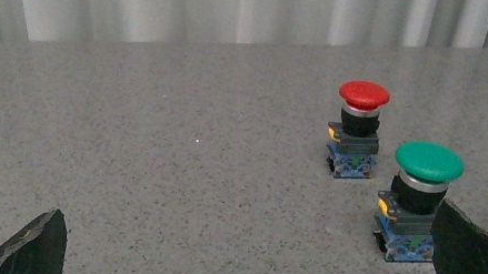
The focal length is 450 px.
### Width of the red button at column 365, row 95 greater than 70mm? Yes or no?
No.

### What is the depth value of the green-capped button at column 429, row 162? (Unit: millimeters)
265mm.

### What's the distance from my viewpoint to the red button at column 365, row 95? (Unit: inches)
13.5in.

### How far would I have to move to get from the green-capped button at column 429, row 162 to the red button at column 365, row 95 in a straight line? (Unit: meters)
0.090m.

